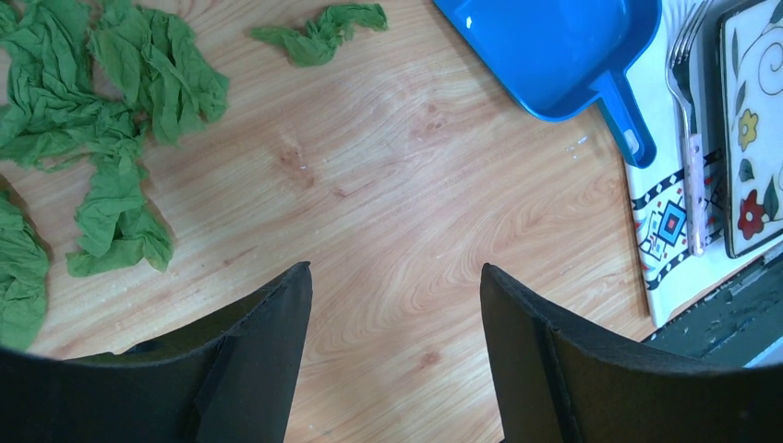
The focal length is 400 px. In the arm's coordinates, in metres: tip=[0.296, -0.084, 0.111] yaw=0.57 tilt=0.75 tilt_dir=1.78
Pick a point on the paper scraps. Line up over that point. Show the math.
Paper scraps: pixel (102, 121)
Going straight down, the gripper lands at: (341, 220)
Offset right in the image ≈ -0.112 m
Offset up in the image ≈ 0.055 m
Image right, in the arm's axes = (cos(yaw), sin(yaw)) = (cos(0.57), sin(0.57)) = (0.842, 0.540)
Image up, in the arm's axes = (-sin(yaw), cos(yaw)) = (-0.540, 0.842)
Move = offset right × image right + offset up × image up = -0.112 × (0.842, 0.540) + 0.055 × (-0.540, 0.842) = (-0.124, -0.014) m
Target = tip + move = (0.296, -0.084) + (-0.124, -0.014) = (0.172, -0.098) m
Length of the move = √((-0.124)² + (-0.014)²) = 0.125 m
Already lined up (within 0.02 m)? 0.125 ≥ 0.02, so no
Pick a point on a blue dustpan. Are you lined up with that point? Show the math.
Blue dustpan: pixel (545, 47)
Going straight down, the gripper lands at: (341, 220)
Offset right in the image ≈ 0.136 m
Offset up in the image ≈ 0.111 m
Image right, in the arm's axes = (cos(yaw), sin(yaw)) = (cos(0.57), sin(0.57)) = (0.842, 0.540)
Image up, in the arm's axes = (-sin(yaw), cos(yaw)) = (-0.540, 0.842)
Move = offset right × image right + offset up × image up = 0.136 × (0.842, 0.540) + 0.111 × (-0.540, 0.842) = (0.055, 0.167) m
Target = tip + move = (0.296, -0.084) + (0.055, 0.167) = (0.351, 0.083) m
Length of the move = √(0.055² + 0.167²) = 0.176 m
Lined up (within 0.02 m)? 0.176 ≥ 0.02, so no
